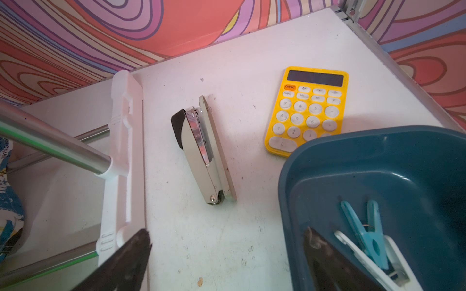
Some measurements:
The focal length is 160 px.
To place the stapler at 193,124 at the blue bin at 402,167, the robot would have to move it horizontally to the right in the image.
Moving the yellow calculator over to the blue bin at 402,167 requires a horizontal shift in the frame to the right.
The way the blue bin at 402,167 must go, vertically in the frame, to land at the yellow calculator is up.
